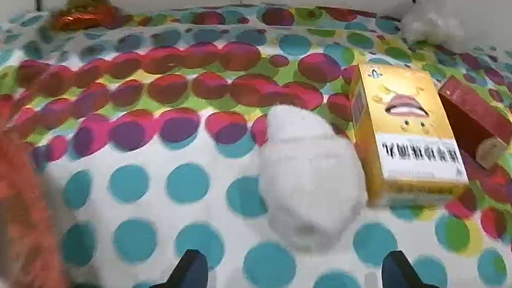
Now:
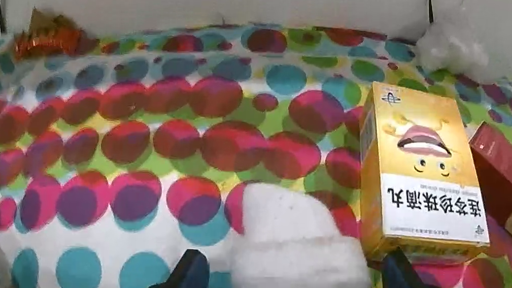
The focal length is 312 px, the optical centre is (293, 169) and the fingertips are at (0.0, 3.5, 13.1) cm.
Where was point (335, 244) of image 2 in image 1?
[335, 140]
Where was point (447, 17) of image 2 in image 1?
out of view
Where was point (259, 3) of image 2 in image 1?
out of view
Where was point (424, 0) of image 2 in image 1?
out of view
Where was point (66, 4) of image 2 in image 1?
out of view
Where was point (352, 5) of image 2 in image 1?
out of view
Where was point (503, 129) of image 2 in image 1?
[476, 88]
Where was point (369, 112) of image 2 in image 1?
[359, 84]
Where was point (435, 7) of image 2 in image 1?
out of view
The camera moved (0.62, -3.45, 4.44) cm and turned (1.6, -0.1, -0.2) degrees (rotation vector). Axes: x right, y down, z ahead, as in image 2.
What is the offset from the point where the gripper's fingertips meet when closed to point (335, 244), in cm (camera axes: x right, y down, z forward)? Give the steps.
In image 1: (335, 140)
Lens distortion: small
Without the rotation = (335, 140) rotated by (-1.6, 0.1, 0.2) degrees = (336, 149)
Parallax in y = 149 − 244 = -95 px
Pixels from centre = 149 − 169 = -20 px
Depth = (focal length × move down − pixels from centre × move ahead) ÷ parallax = (312 × (-3.45) − (-20) × 4.44) ÷ (-95) = (-1076.4 − (-88.8)) ÷ (-95) = -987.6 ÷ (-95) = 10.4 cm
Right of the camera = (x − centre x) × depth ÷ focal length = (335 − 293) × 10.4 ÷ 312 = 1.4 cm
Down from the camera = (y − centre y) × depth ÷ focal length = (244 − 169) × 10.4 ÷ 312 = 2.5 cm
From the fingertips = (right, down, depth) − fingertips = (1.4, 2.5, 10.4) − (0.0, 3.5, 13.1) = (1.4, -1.0, -2.7) cm
Would the fingertips close on that exact spot? maybe
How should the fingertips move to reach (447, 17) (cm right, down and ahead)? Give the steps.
In image 1: out of view, so can't triangulate
Depth ≈ 20.5 cm
Right of the camera ≈ 12.3 cm
Down from the camera ≈ -12.1 cm
From the fingertips = (right, down, depth) − fingertips = (12.3, -12.1, 20.5) − (0.0, 3.5, 13.1) = (12.3, -15.6, 7.4) cm
Would the fingertips close on that exact spot? no
